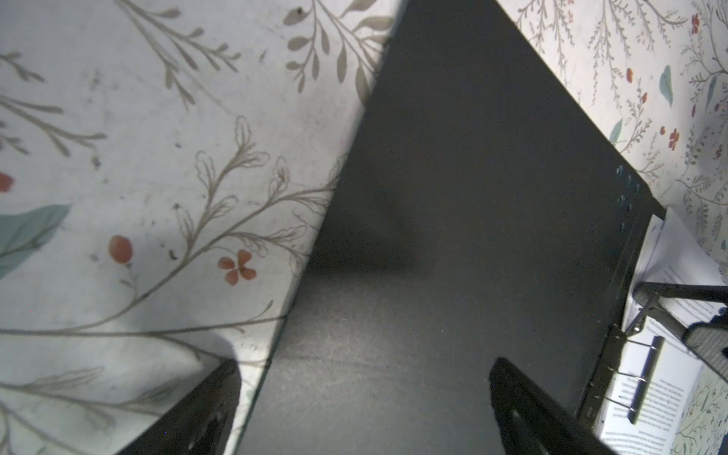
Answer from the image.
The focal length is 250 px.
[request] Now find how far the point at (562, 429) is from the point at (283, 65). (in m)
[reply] 0.128 m
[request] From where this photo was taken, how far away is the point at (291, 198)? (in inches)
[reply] 3.8 in
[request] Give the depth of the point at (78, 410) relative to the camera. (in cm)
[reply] 7.9 cm
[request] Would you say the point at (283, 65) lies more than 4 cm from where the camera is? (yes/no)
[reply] yes
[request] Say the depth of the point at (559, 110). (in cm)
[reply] 14.8 cm
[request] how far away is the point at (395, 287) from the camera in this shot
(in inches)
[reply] 4.7 in
